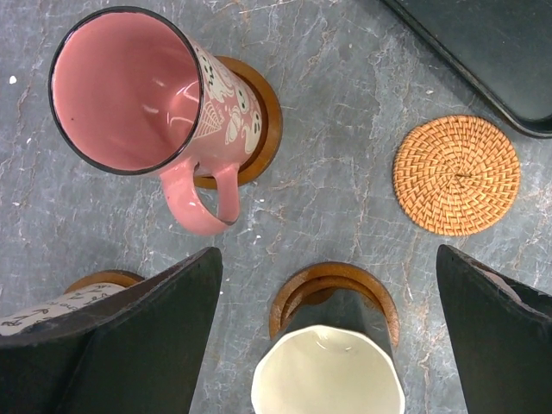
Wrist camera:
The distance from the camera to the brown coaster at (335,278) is 31 cm.
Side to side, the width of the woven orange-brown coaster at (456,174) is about 10 cm.
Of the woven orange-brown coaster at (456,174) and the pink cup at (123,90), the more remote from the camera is the woven orange-brown coaster.
